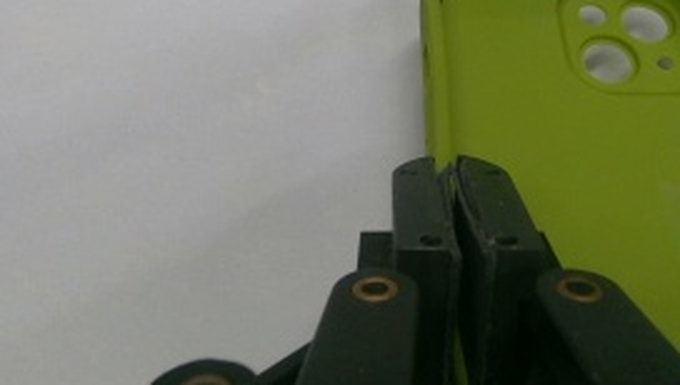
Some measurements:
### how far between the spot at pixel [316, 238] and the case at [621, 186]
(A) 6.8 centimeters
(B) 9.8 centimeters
A

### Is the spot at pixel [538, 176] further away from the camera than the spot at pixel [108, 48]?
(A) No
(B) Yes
A

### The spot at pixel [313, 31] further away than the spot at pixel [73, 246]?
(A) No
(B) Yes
B

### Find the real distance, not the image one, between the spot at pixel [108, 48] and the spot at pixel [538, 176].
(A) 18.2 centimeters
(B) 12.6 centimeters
B

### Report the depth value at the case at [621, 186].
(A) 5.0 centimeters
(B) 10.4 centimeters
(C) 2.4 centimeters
B

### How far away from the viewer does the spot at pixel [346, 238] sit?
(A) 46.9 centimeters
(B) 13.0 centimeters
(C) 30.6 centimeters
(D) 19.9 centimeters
B

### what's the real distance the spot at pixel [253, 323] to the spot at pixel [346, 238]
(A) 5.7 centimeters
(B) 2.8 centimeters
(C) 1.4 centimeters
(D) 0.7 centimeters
B

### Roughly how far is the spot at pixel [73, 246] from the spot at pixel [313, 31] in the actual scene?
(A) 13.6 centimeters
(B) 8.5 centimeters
B

